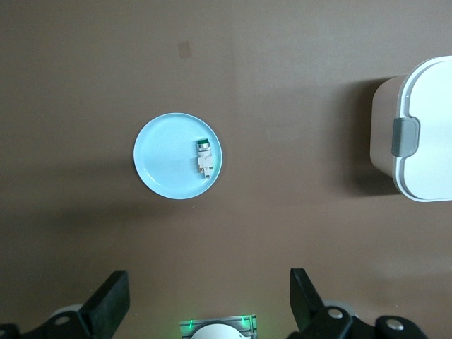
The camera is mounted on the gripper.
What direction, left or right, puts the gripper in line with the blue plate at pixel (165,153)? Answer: Left
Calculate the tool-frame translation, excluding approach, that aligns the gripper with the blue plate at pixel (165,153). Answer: 12.4 cm left, 6.5 cm up
